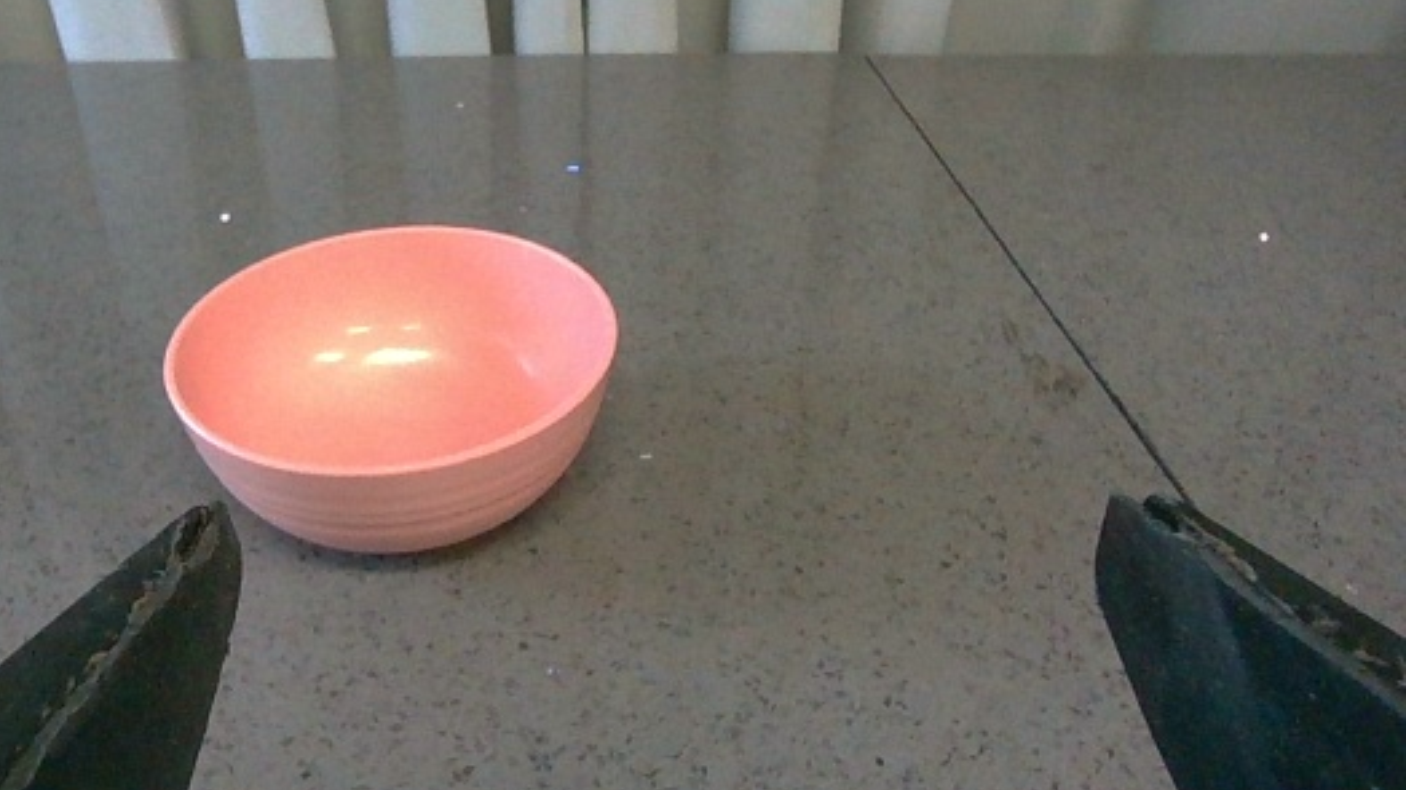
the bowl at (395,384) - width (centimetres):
12.4
